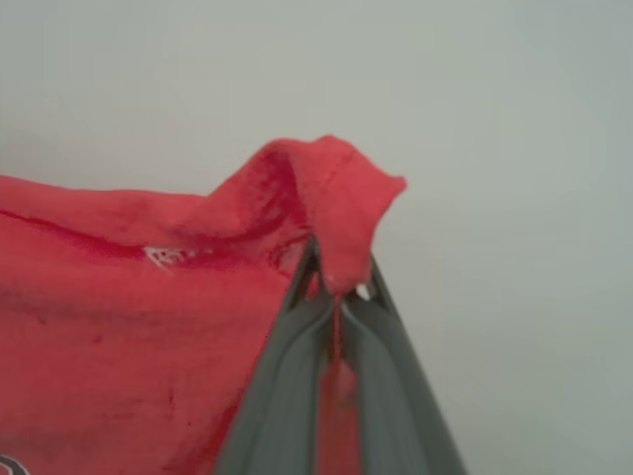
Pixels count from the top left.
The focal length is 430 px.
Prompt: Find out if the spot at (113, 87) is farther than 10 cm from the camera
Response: Yes.

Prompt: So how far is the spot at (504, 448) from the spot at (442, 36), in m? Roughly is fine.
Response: Straight line: 0.33 m.

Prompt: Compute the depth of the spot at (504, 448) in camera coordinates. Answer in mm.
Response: Approximately 354 mm.

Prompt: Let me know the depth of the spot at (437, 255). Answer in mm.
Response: Estimated at 294 mm.

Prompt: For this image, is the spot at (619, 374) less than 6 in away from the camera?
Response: No.

